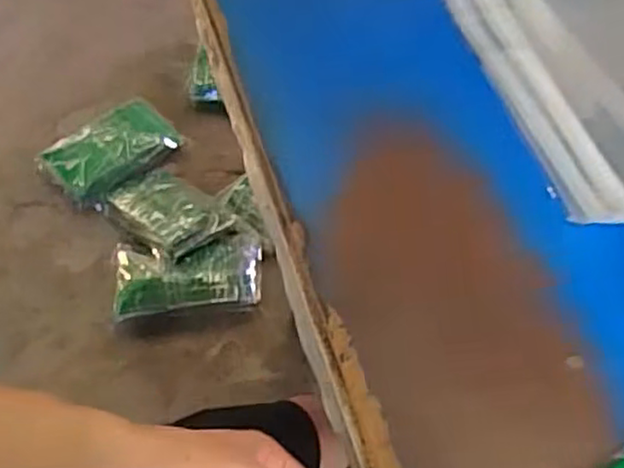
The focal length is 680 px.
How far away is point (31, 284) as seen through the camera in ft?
4.299

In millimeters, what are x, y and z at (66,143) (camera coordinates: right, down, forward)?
(-509, -188, 1395)

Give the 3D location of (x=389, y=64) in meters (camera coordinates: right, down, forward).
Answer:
(0.084, -0.183, 0.735)

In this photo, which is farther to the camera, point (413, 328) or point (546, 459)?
point (413, 328)

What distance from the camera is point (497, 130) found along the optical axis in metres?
0.634

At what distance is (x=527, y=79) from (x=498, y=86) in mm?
29

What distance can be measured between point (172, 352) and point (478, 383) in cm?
85.8

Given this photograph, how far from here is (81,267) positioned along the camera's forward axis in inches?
51.36

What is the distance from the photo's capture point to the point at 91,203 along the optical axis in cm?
136.9

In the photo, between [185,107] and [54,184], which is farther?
[185,107]

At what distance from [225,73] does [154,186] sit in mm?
759

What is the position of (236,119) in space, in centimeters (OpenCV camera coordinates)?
(-6.9, -10.4, 62.0)

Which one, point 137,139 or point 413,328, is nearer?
point 413,328

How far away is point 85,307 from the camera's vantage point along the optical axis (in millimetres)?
1268

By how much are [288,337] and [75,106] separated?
729mm

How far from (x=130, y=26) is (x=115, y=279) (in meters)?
0.890

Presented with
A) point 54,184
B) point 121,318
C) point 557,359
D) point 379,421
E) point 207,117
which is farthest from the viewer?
point 207,117

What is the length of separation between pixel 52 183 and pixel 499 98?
3.386ft

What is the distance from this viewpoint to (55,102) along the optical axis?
1.518 metres

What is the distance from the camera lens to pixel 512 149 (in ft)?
2.023

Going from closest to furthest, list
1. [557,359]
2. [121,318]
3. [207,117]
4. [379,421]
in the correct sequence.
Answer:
[379,421] → [557,359] → [121,318] → [207,117]

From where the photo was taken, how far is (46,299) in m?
1.294

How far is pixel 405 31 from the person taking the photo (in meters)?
0.748
